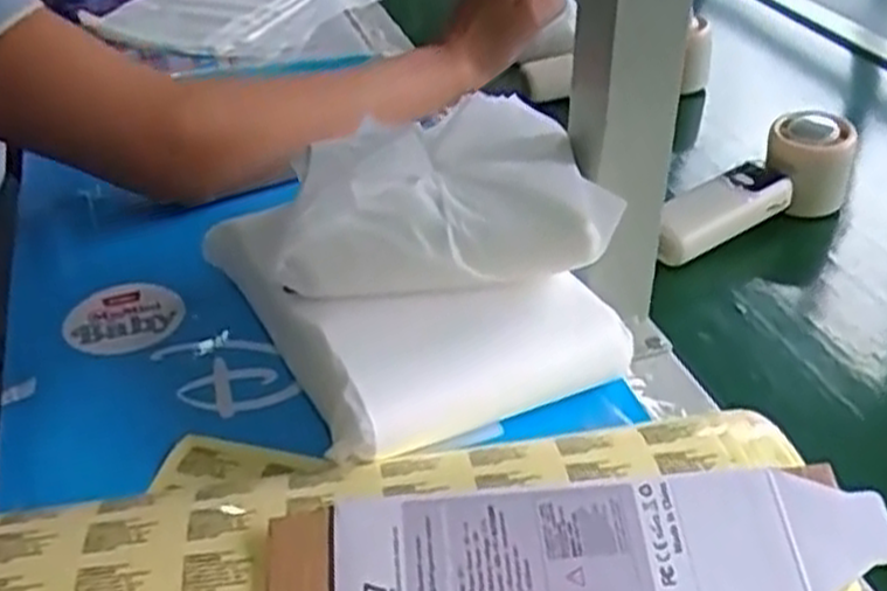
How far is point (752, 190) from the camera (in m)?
0.58
